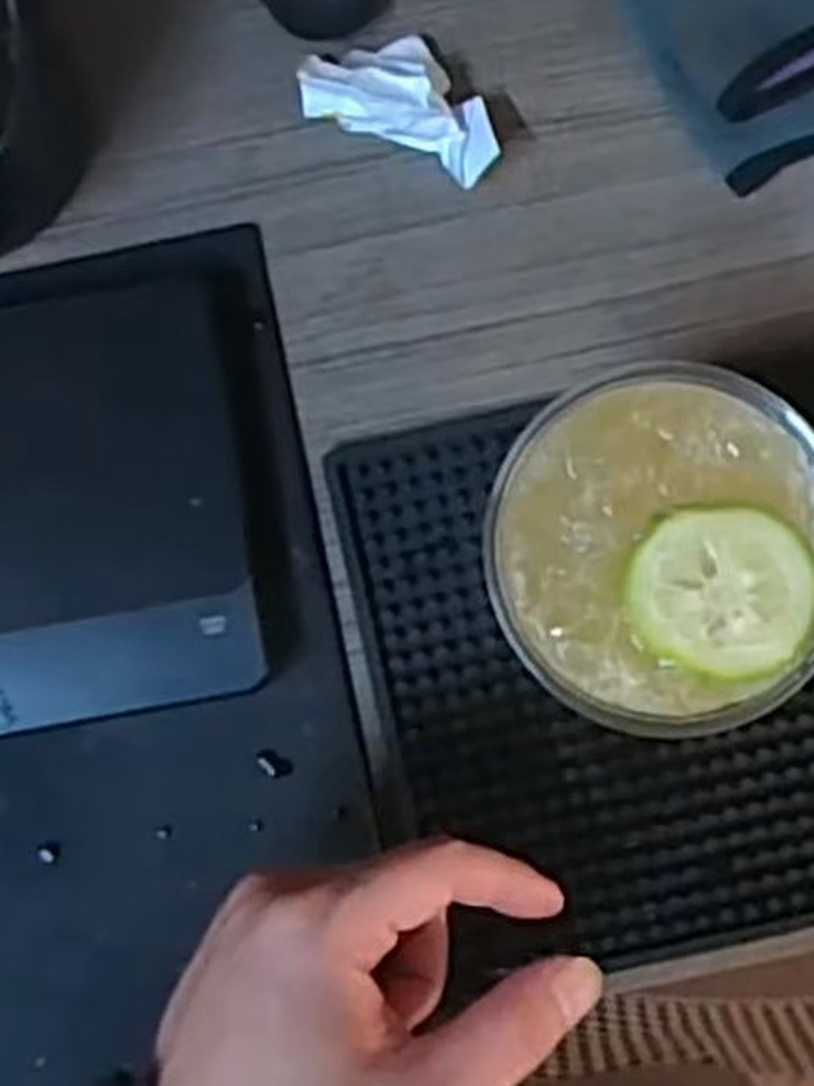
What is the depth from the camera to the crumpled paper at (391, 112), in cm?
46.2
